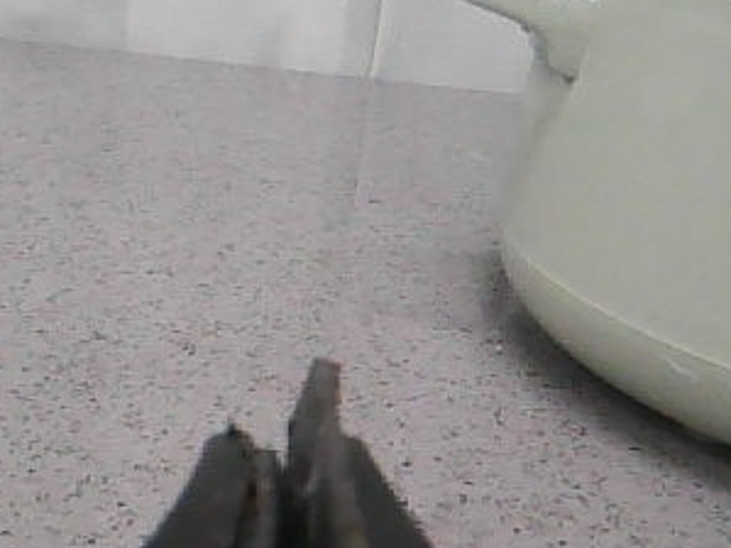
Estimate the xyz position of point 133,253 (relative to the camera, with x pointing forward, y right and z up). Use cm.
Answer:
(44.4, -8.7, 0.8)

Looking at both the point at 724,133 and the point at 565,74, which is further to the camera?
the point at 565,74

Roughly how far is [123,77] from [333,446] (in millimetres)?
622

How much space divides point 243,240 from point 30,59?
313mm

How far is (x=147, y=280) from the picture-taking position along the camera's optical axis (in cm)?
42.1

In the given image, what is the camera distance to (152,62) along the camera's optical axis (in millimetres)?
751

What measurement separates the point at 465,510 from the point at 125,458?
0.088 meters

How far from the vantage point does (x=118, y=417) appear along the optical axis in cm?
32.9

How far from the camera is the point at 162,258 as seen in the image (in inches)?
17.42

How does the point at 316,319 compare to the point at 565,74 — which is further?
the point at 316,319

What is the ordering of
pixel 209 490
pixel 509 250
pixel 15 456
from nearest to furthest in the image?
pixel 209 490 → pixel 15 456 → pixel 509 250

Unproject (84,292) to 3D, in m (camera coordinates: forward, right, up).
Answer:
(0.405, -0.096, -0.006)

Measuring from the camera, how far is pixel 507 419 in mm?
357

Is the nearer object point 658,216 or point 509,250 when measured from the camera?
point 658,216

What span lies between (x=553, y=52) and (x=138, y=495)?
0.577 ft

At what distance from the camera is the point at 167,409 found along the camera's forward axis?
1.106ft

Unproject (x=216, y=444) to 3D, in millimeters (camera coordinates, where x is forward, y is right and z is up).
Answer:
(123, -15, -17)

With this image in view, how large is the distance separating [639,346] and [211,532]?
0.834ft

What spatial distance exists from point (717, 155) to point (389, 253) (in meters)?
0.184

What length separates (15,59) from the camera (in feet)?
2.340

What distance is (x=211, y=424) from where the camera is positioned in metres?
0.332

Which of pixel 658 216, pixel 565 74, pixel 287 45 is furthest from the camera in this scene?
pixel 287 45

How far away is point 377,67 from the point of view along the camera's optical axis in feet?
2.550
